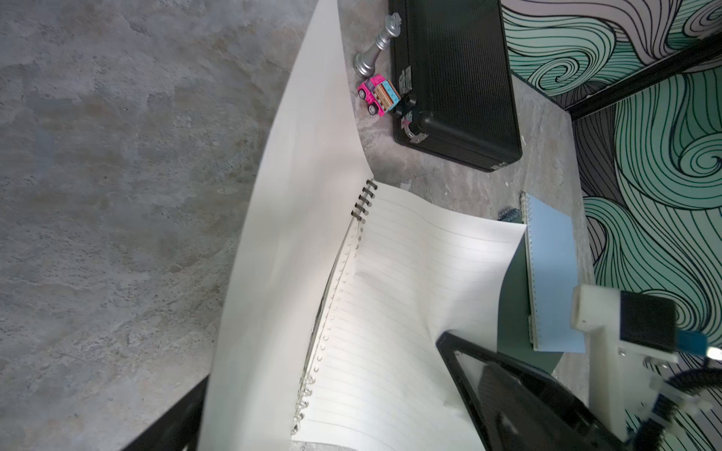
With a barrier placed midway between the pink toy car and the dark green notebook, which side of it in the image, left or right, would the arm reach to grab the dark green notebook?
right
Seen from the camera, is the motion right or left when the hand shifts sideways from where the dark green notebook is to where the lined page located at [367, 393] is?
left
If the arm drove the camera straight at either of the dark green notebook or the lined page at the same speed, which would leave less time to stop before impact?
the lined page
